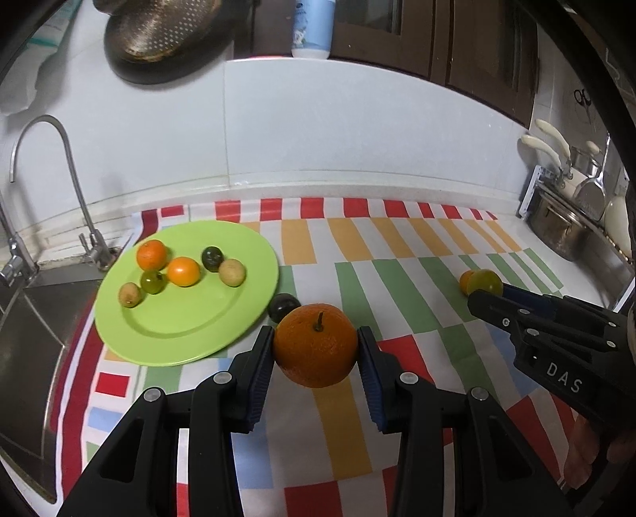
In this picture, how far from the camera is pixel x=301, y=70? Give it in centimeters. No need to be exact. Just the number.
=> 26
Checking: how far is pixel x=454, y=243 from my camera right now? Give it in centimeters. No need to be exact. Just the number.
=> 35
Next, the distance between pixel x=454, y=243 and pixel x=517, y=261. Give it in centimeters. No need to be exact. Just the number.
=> 14
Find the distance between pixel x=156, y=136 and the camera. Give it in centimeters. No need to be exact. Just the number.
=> 27
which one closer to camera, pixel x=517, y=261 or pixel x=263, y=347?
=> pixel x=263, y=347
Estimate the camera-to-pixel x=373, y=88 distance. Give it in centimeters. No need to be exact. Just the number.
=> 29
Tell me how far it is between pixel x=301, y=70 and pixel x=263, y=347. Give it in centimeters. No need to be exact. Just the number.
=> 35
